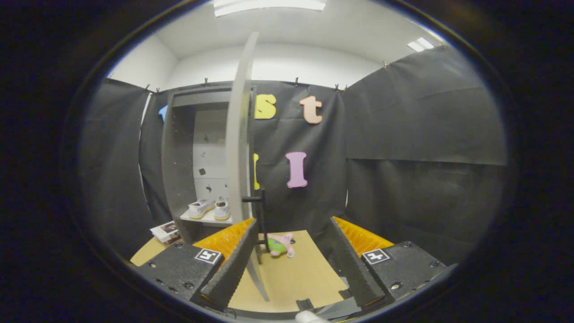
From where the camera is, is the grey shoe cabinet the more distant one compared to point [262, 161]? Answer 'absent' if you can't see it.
No.

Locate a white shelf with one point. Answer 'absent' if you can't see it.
[204, 220]

